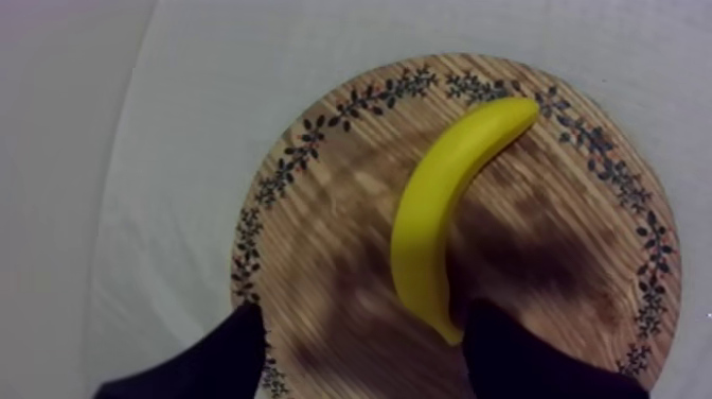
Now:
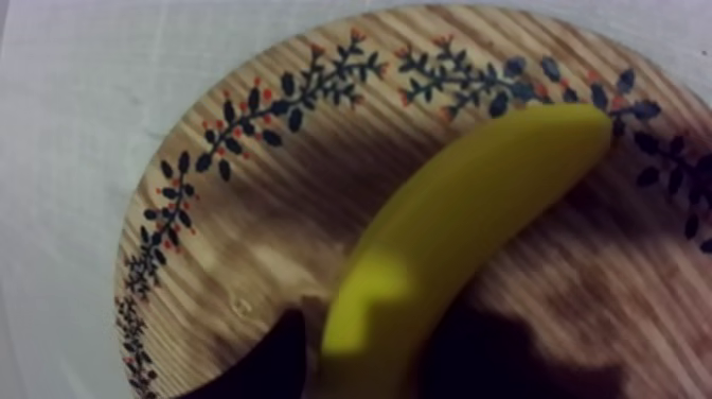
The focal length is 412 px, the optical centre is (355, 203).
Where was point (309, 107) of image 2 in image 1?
[399, 97]
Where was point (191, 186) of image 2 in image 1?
[322, 134]
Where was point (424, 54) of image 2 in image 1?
[457, 76]
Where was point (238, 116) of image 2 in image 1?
[359, 98]
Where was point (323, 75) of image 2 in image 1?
[408, 82]
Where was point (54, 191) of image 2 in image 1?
[190, 142]
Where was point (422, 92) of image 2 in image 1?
[455, 93]
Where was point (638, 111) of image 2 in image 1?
[558, 106]
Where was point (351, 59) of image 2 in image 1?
[422, 76]
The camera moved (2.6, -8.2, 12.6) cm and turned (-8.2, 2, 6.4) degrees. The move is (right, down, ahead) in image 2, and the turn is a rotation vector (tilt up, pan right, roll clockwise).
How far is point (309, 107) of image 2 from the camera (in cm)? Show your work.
Match in image 1: (399, 97)
Lens distortion: small
With the camera's turn undone = (399, 97) rotated by (8.2, -2, -6.4) degrees = (370, 28)
Disparity in y = 28 − 107 = -79 px
Pixels from centre = 28 − 203 = -175 px
Depth = (focal length × move down − pixels from centre × move ahead) ÷ disparity = (412 × (-8.2) − (-175) × 12.6) ÷ (-79) = (-3378.4 − (-2205)) ÷ (-79) = -1173.4 ÷ (-79) = 14.9 cm
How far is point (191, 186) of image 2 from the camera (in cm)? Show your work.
Match in image 1: (322, 134)
Lens distortion: too large to triangulate
Depth ≈ 16.2 cm
